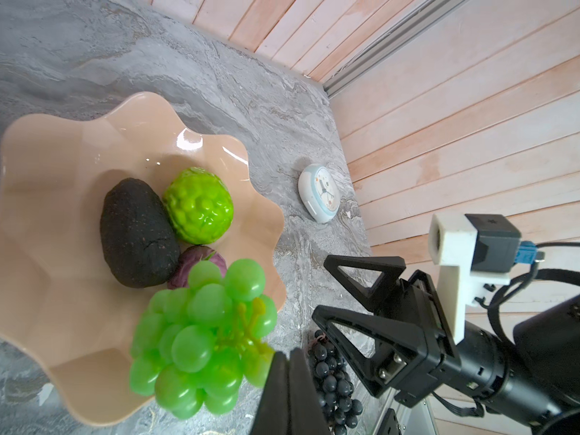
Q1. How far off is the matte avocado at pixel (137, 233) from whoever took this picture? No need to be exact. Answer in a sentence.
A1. The distance between the lens and the matte avocado at pixel (137, 233) is 8 inches.

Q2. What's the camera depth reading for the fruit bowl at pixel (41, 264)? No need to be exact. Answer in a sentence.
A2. Looking through the camera, the fruit bowl at pixel (41, 264) is about 7 inches away.

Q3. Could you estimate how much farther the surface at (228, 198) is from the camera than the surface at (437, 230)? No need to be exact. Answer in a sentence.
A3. The depth gap between the surface at (437, 230) and the farther surface at (228, 198) is 2 inches.

